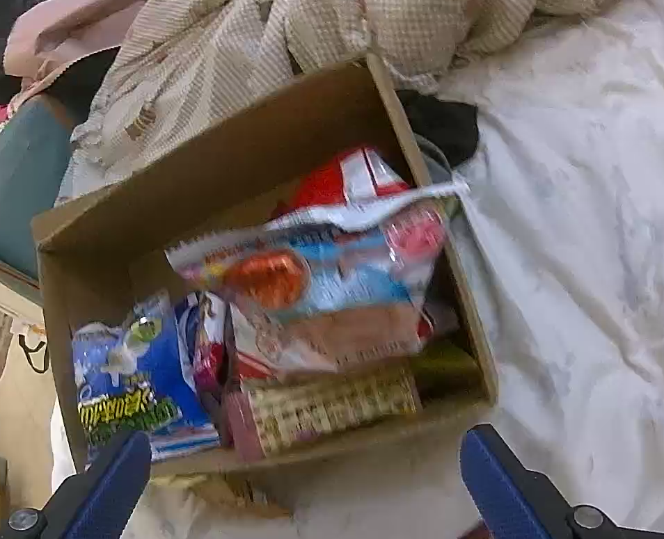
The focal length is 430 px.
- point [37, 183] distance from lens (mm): 632
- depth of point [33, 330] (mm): 1188
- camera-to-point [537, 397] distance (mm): 218
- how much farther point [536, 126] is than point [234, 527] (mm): 45
